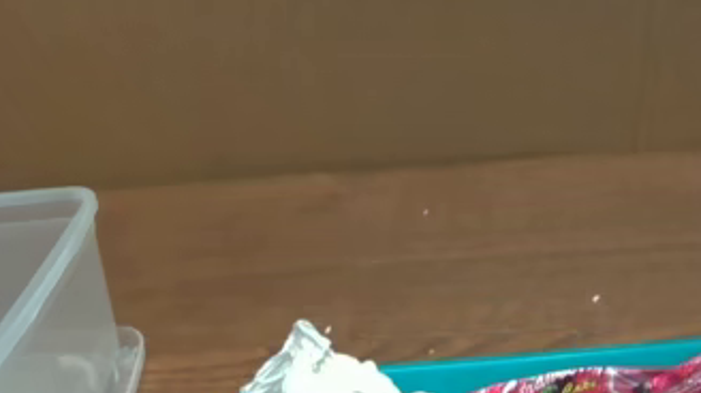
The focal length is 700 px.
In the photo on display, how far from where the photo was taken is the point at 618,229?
486mm

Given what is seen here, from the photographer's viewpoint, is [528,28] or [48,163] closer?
[528,28]

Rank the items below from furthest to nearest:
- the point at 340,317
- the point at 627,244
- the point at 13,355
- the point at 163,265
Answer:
the point at 163,265 > the point at 627,244 > the point at 340,317 > the point at 13,355

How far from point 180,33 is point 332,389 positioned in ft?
1.275

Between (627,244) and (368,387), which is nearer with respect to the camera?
(368,387)

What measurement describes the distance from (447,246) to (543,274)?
0.072m

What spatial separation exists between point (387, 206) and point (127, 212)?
224 millimetres

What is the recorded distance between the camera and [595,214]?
0.509 metres

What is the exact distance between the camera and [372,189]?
0.584 m

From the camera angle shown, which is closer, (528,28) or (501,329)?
(501,329)

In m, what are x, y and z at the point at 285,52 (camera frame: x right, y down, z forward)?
(-0.054, -0.118, 0.588)

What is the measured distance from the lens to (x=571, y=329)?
38.8cm

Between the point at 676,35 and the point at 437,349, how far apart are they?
0.348m

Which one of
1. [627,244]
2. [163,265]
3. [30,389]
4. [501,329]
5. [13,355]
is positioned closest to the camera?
[13,355]

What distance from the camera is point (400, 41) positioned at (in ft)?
1.899

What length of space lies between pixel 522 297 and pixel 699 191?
20.2 cm

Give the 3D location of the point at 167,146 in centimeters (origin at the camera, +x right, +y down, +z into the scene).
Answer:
(-16.5, -4.4, 63.0)

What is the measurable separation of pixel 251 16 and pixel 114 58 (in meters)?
0.125

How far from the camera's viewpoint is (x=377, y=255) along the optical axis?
487 mm

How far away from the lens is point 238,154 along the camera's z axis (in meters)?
0.630

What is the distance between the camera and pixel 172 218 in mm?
570

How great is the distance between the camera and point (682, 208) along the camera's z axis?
0.506 meters

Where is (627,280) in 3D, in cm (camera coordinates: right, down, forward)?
(17.1, 5.3, 42.8)
